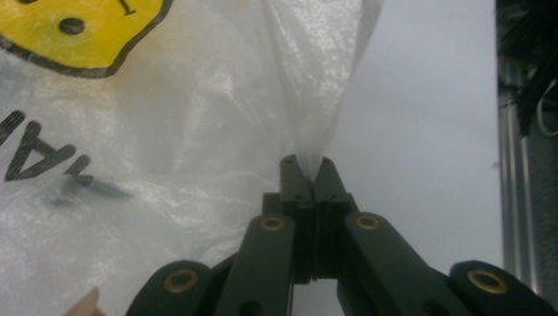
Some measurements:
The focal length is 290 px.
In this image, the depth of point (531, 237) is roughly 85.0 centimetres.
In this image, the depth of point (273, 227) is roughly 7.2 centimetres.
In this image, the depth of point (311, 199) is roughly 8.3 centimetres.
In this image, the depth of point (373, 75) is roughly 17.8 centimetres.
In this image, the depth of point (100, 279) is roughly 10.9 centimetres.
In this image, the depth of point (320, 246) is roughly 8.0 centimetres.
